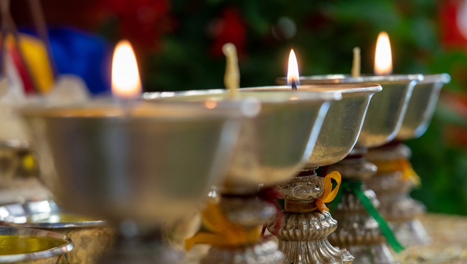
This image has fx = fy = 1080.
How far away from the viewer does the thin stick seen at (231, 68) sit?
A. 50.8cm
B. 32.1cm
A
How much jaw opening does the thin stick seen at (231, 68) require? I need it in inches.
0.2in
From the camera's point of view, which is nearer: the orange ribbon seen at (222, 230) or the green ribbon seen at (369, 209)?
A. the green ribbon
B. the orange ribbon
B
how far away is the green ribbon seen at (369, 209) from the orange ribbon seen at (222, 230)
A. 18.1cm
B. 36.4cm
A
